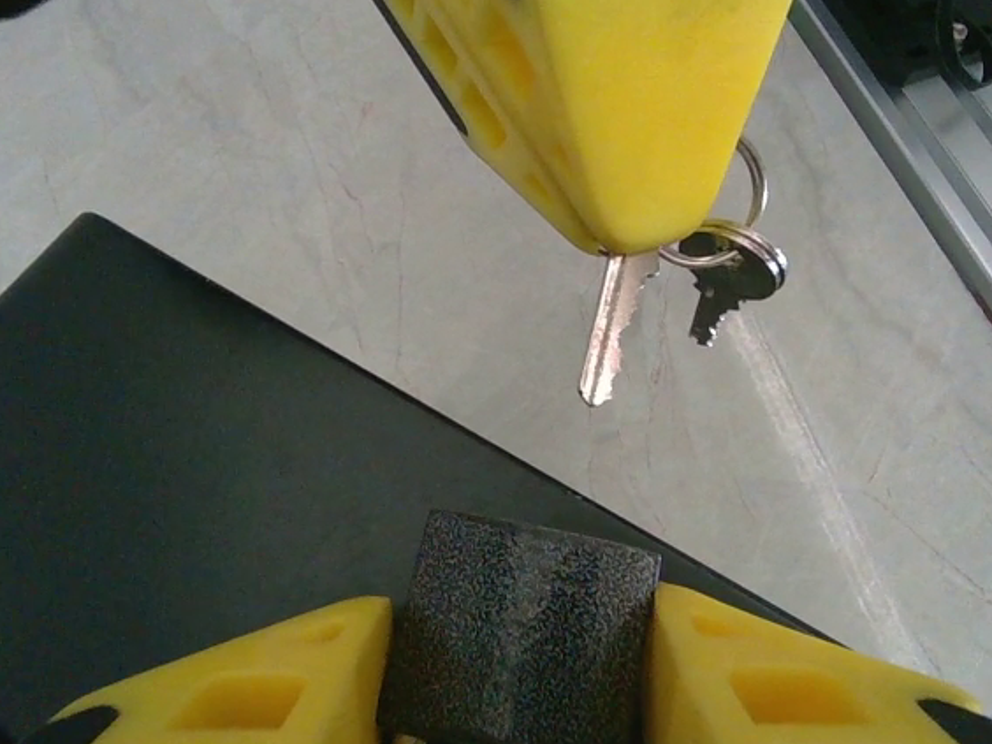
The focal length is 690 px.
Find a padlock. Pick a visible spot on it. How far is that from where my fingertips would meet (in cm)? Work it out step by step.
Where the fingertips would meet: at (514, 633), depth ≈ 9.3 cm
Padlock: at (523, 623), depth ≈ 8.2 cm
Ahead = object depth - fingertip depth = 8.2 - 9.3 = -1.1 cm
Right of the fingertips ≈ 0.1 cm
Down from the fingertips ≈ -0.5 cm
Total distance = sqrt(ahead^2 + right^2 + down^2) = sqrt((-1.1)^2 + 0.1^2 + (-0.5)^2) = 1.2 cm
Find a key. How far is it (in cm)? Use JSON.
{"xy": [611, 324], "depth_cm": 8.8}
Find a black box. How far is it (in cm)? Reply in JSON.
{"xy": [169, 458], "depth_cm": 10.9}
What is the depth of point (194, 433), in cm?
11.0
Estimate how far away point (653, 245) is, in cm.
9.4
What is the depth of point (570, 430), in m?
0.29
